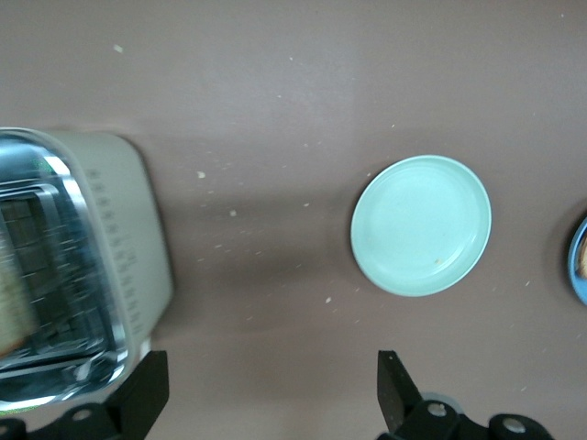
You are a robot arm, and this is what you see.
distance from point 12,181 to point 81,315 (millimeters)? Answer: 125 mm.
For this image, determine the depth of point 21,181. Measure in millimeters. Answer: 280 mm.
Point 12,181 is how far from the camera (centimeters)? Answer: 27.8 cm.
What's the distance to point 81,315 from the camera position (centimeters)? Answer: 31.3 cm.
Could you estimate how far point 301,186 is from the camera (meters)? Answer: 0.482 m.
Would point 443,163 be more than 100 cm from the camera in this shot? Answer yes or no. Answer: No.
